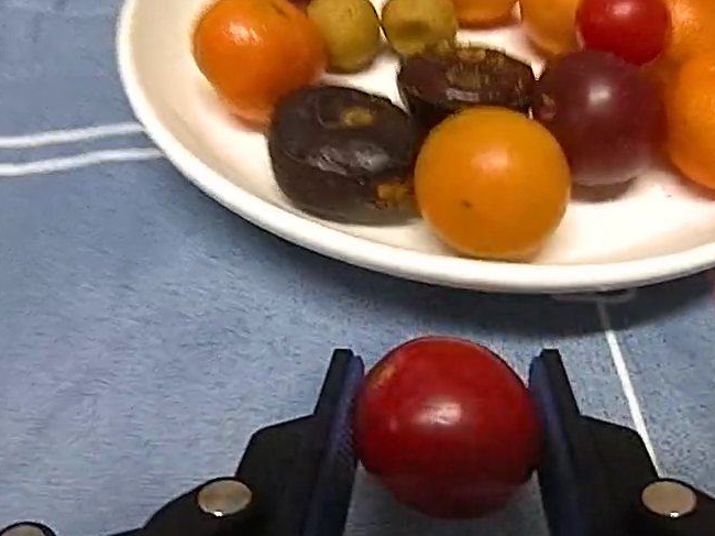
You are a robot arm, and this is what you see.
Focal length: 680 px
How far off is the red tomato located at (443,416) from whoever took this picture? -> Roughly 9.9 centimeters.
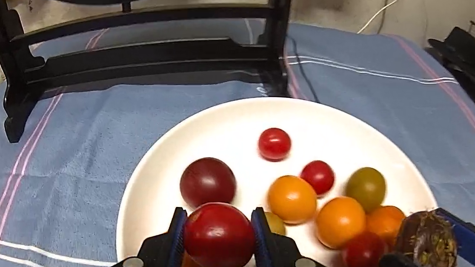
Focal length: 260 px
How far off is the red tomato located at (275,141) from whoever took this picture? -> Roughly 22.5 centimeters.
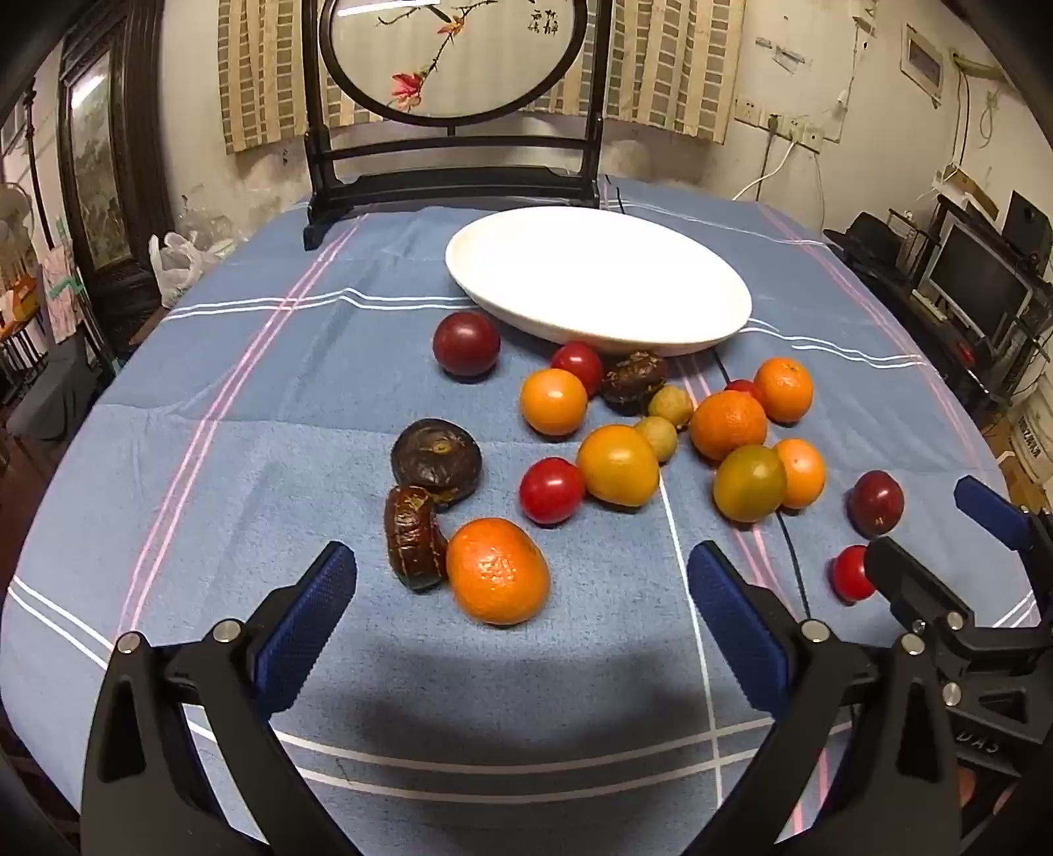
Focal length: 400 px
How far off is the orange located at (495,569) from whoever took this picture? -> Roughly 13.7 centimeters.
